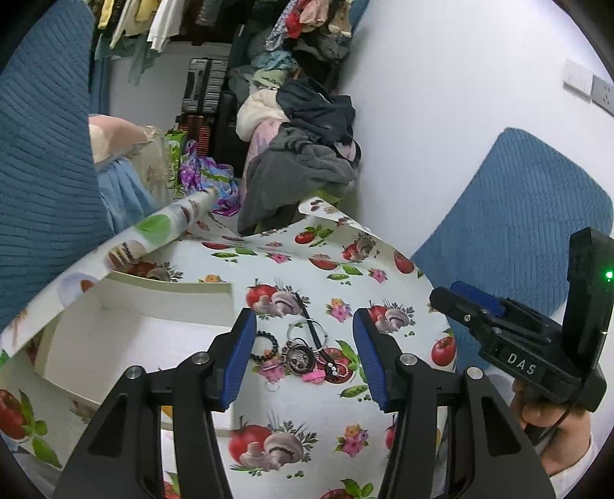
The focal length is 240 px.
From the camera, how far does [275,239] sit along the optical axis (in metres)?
0.795

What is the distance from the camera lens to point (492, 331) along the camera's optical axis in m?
0.103

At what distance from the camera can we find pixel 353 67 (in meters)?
1.117

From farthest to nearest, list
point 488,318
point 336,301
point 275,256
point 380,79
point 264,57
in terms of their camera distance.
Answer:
point 264,57 > point 380,79 > point 275,256 > point 336,301 > point 488,318

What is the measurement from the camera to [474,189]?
42.0 centimetres

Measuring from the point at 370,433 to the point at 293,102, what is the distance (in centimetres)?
118.3

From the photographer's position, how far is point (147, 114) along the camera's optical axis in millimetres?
1549

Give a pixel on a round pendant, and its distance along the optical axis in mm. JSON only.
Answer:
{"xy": [298, 357], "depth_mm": 343}

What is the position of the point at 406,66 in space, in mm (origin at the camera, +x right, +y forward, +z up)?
(425, 680, 774)

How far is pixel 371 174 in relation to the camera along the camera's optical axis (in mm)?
936

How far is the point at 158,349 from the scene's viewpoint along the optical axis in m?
0.279

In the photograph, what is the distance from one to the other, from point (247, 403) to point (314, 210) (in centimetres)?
52.2

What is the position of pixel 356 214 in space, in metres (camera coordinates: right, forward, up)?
(0.233, 1.028, 0.173)

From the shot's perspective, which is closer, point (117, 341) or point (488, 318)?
point (488, 318)

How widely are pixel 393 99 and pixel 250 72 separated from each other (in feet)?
3.343

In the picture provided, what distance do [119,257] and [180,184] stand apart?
1.174 meters

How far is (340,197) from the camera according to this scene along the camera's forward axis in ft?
2.739

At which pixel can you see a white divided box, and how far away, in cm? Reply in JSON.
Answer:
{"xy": [138, 338], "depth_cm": 27.7}

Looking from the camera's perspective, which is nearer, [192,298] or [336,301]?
[192,298]

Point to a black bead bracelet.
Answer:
(264,346)
